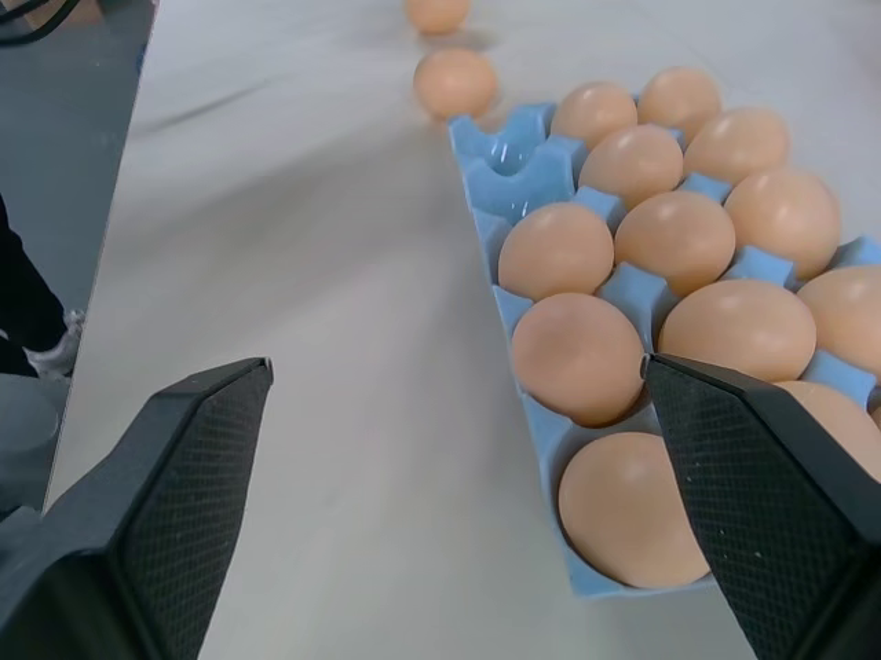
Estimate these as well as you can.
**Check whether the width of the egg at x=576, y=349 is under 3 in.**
yes

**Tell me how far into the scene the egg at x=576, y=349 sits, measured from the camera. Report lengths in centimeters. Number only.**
15.7

